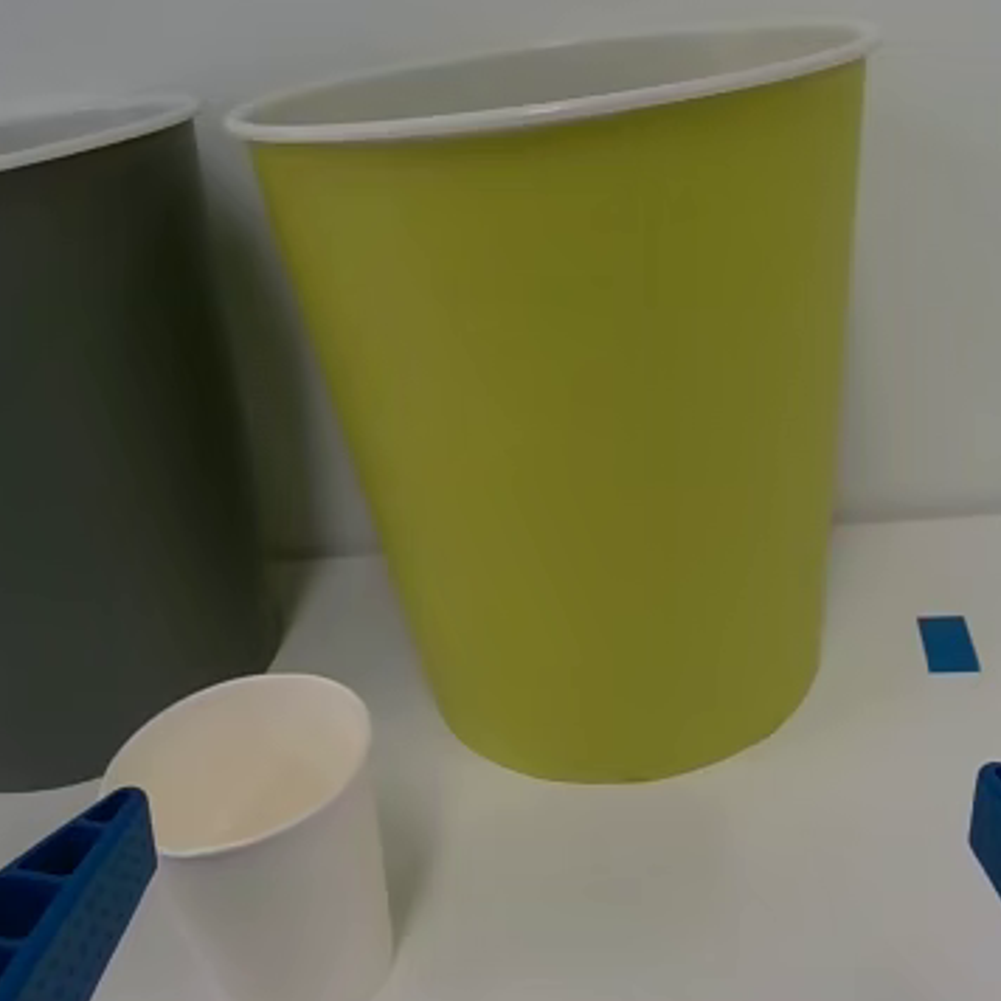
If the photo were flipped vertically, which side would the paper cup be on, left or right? Left.
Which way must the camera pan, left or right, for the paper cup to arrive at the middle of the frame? Left.
